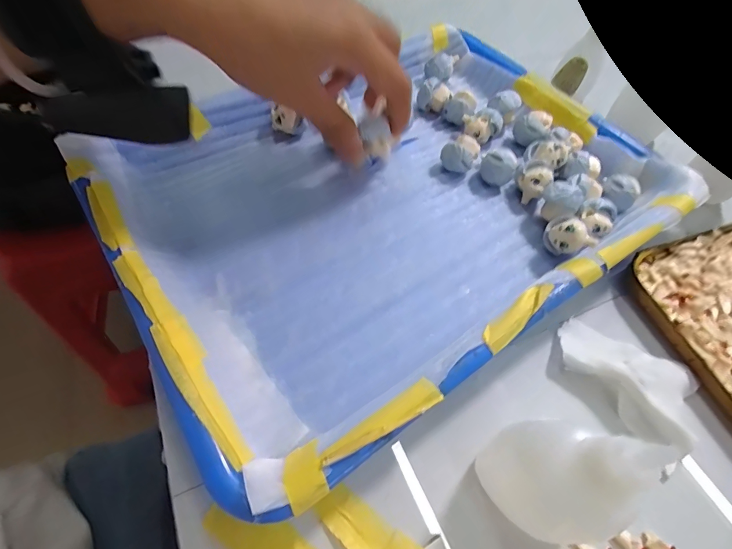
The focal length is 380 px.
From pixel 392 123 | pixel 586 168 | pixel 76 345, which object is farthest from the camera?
pixel 76 345

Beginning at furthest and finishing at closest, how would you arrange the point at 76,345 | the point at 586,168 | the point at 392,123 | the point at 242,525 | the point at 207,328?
the point at 76,345, the point at 586,168, the point at 392,123, the point at 207,328, the point at 242,525

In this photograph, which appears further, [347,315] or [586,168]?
[586,168]

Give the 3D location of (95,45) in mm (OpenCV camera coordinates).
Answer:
(-126, -107, 176)

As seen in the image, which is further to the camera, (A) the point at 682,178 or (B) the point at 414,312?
(A) the point at 682,178

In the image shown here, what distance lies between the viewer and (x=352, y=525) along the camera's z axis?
163 mm

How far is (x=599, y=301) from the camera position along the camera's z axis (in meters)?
0.24

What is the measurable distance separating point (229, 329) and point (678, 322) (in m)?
0.25

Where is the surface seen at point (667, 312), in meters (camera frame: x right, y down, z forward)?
(0.170, 0.022, 0.222)

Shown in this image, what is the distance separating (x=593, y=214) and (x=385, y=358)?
162mm

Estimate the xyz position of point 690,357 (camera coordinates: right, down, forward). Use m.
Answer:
(0.175, 0.045, 0.213)

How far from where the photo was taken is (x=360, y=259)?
9.22 inches

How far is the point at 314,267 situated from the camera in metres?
0.23

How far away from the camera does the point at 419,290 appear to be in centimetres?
22.4

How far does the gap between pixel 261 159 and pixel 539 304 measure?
0.670 ft

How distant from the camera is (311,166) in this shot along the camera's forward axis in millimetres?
271

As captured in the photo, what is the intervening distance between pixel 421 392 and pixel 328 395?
5.0 centimetres

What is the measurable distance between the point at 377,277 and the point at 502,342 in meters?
0.08

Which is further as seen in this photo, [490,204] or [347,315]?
[490,204]

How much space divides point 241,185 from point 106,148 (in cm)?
8.3

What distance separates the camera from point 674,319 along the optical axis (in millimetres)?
220

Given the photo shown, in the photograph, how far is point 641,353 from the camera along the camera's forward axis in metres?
0.22

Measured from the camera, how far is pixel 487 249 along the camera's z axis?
24.6 centimetres
